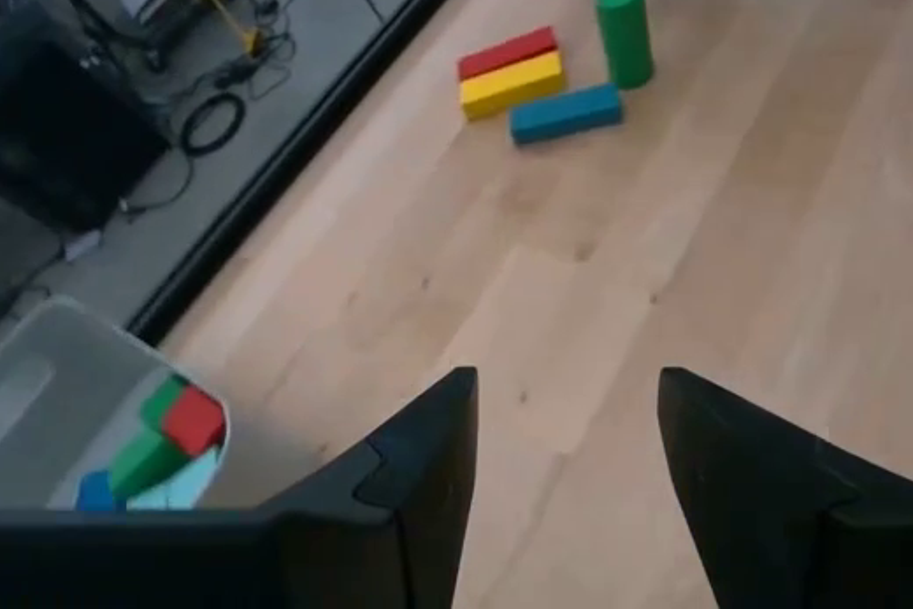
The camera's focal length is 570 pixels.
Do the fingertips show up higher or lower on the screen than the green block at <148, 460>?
Higher
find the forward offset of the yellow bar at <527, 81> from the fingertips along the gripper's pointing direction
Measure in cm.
32.3 centimeters
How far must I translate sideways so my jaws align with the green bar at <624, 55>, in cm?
6.1 centimeters right
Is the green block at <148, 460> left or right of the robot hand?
Left
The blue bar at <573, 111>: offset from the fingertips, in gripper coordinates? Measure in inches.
1.2 inches right; 1.7 inches up; 11.4 inches forward
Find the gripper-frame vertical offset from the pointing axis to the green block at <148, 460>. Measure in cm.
13.6 centimeters down
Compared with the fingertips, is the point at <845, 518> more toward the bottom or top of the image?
Bottom
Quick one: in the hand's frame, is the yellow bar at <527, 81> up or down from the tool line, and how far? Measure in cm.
6.3 centimeters up
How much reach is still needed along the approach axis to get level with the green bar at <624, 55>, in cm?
29.2 centimeters
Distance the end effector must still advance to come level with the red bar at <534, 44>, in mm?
349 millimeters
